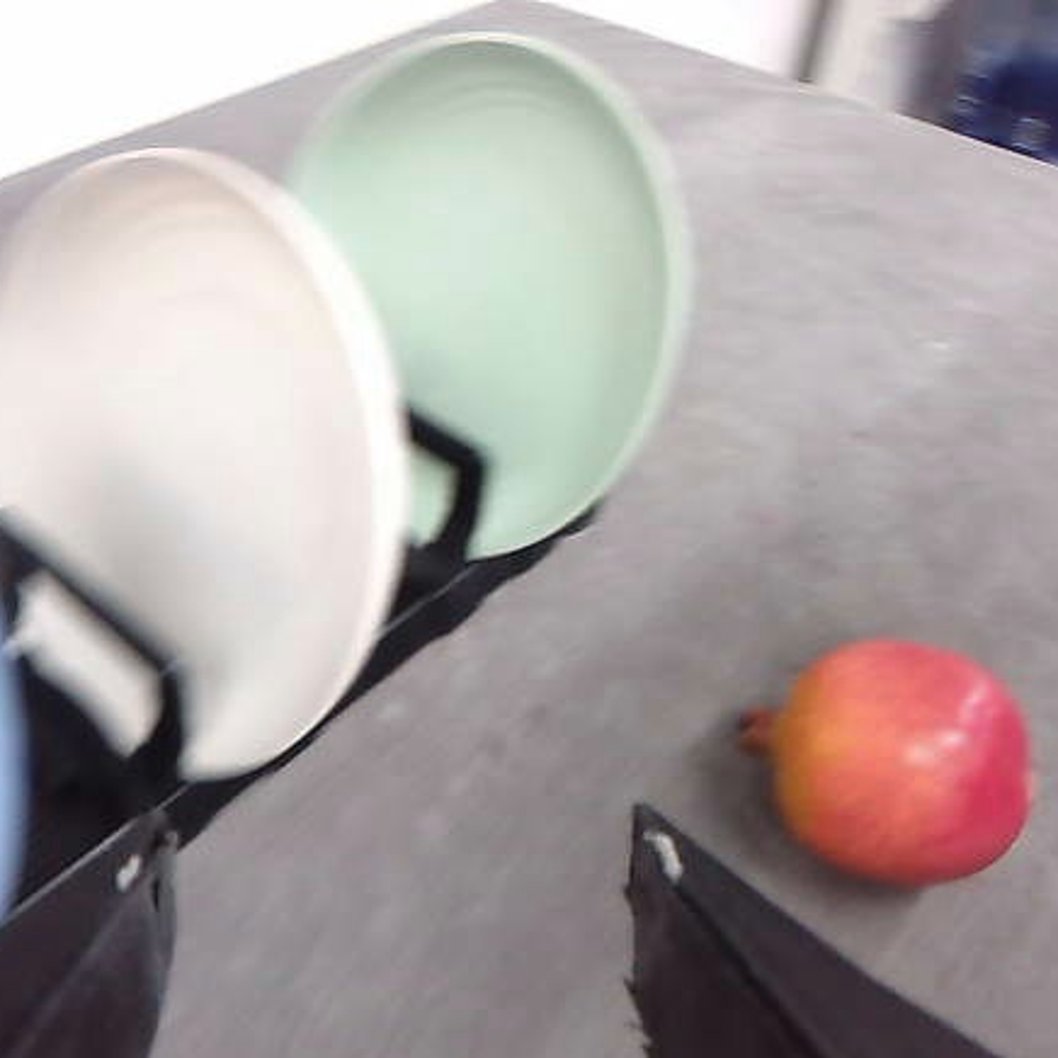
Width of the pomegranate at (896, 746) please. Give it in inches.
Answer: 3.3 in
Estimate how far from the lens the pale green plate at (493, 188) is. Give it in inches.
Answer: 17.8 in
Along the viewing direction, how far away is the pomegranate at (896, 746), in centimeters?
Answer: 34.5 cm
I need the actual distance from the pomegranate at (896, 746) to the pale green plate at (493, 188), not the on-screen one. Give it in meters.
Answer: 0.264 m
